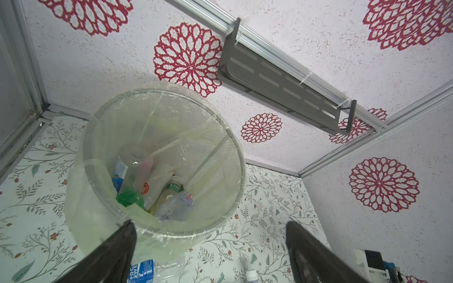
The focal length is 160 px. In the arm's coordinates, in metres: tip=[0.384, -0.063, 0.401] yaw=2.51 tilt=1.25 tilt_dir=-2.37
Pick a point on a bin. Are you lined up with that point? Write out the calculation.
Bin: at (235, 157)
Going straight down, the gripper lands at: (140, 274)
Gap right in the image: about 0.110 m
Gap up in the image: about 0.171 m
Image right, in the arm's axes = (cos(yaw), sin(yaw)) = (cos(2.51), sin(2.51)) = (-0.807, 0.590)
Image up, in the arm's axes = (-sin(yaw), cos(yaw)) = (-0.590, -0.807)
Move = gap right * image right + gap up * image up = 0.110 * (-0.807, 0.590) + 0.171 * (-0.590, -0.807) = (-0.190, -0.073) m
New position = tip + move = (0.384, -0.063) + (-0.190, -0.073) = (0.194, -0.136) m
Length of the move = sqrt((-0.190)^2 + (-0.073)^2) = 0.204 m
Lined up (within 0.02 m)? 0.204 >= 0.02, so no
